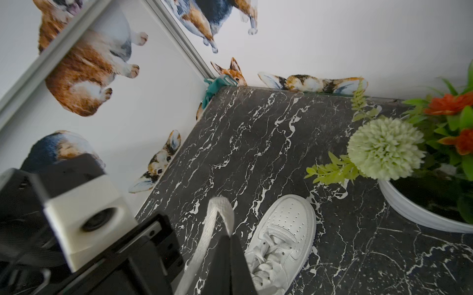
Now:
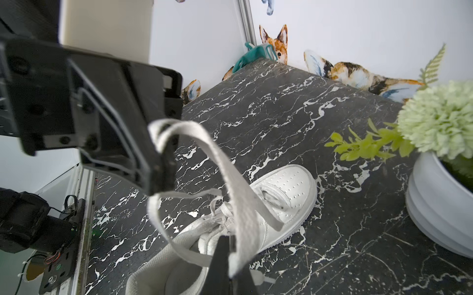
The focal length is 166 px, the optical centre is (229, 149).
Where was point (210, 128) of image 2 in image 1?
[204, 176]
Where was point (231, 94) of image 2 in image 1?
[210, 134]
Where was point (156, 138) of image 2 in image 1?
moved
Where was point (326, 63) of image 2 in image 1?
[279, 78]
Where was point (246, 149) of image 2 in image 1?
[243, 187]
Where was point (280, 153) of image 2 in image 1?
[272, 180]
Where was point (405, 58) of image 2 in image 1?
[340, 63]
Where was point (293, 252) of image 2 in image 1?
[315, 273]
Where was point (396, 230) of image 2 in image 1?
[385, 222]
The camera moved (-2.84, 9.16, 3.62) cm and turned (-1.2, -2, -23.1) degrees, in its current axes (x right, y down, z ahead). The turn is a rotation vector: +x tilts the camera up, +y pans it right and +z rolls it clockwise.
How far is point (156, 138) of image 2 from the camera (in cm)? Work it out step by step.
Match in image 1: it moved, so can't triangulate
Depth ≈ 7.5 cm
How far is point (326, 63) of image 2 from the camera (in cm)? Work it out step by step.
Match in image 1: (279, 78)
Lens distortion: small, but non-square pixels can throw off triangulation
Depth ≈ 46.2 cm
